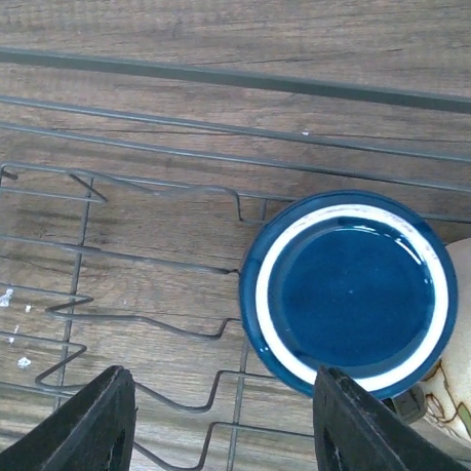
Question: For the bowl at (348, 279), what's the left/right correction for the gripper?
Answer: 1.9 in to the right

Question: If the end effector travels 4 in straight along where it's pointed, does it stop short of the dish rack at (90, 192)? Answer yes or no.
Answer: yes

Question: remaining end effector advance to the bowl at (348, 279)?
Answer: roughly 2.4 in

Question: Does the extended centerline of the gripper come within 1.6 in of the dish rack at (90, 192)? Answer yes or no.
Answer: no

